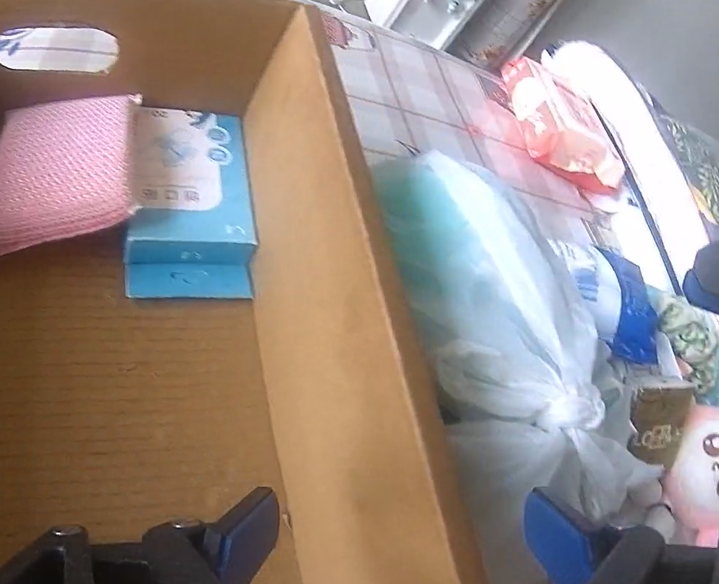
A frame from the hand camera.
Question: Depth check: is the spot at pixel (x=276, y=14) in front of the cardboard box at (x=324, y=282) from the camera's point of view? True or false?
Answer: false

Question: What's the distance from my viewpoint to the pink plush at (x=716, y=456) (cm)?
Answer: 32.0 cm

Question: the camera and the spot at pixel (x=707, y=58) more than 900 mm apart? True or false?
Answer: true

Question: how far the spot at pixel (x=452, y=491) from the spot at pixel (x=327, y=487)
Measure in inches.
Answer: 2.8 in

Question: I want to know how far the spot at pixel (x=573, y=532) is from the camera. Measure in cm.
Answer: 9.9 cm

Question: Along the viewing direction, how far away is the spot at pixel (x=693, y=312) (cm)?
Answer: 36.8 cm

